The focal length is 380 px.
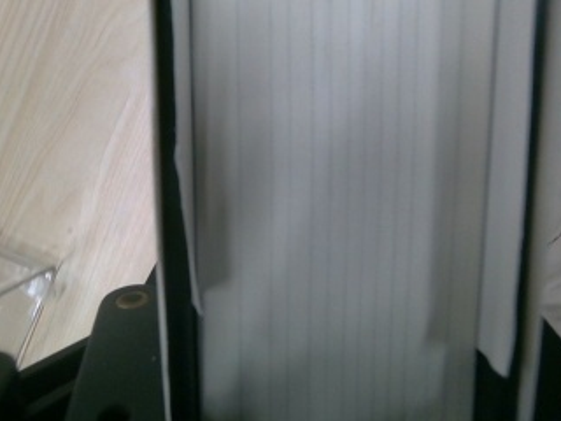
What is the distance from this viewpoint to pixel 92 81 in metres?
0.233

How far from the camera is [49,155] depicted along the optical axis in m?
0.235

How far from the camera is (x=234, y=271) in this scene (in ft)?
0.197

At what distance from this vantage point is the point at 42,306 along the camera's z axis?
245mm

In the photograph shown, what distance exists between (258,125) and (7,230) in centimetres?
25.2

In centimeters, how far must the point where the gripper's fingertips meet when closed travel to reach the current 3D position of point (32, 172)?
20.5

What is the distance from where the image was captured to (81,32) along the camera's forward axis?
229 mm

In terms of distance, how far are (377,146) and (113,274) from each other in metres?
0.234

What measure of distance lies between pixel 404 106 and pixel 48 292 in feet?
0.867

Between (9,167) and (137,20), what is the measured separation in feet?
0.409

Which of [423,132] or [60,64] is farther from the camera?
[60,64]

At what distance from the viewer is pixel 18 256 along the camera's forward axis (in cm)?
24.0

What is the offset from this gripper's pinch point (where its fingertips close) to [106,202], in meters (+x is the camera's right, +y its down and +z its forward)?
(-0.117, -0.013, 0.128)

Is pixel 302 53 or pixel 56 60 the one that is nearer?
pixel 302 53

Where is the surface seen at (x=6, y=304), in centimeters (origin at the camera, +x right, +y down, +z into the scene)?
(-18.4, 6.3, 24.2)

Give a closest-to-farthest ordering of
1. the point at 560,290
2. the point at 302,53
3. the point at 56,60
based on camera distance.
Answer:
1. the point at 302,53
2. the point at 56,60
3. the point at 560,290

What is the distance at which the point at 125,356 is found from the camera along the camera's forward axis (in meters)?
0.061

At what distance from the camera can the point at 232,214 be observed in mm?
59

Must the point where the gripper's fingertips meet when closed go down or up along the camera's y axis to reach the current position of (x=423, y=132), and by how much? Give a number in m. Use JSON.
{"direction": "up", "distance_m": 0.019}

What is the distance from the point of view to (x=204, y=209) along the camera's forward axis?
0.192ft

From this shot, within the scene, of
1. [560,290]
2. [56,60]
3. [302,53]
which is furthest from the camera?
[560,290]

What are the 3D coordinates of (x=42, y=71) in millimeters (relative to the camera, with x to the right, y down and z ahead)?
(-149, -88, 229)

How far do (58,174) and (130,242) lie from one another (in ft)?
0.209

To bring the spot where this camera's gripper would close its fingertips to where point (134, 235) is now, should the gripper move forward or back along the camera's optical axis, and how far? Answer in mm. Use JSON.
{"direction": "forward", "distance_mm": 133}

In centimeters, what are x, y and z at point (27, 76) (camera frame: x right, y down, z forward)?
(-15.9, -8.4, 22.8)

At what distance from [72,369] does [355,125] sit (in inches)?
2.62

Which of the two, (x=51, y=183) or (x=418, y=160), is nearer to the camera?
(x=418, y=160)
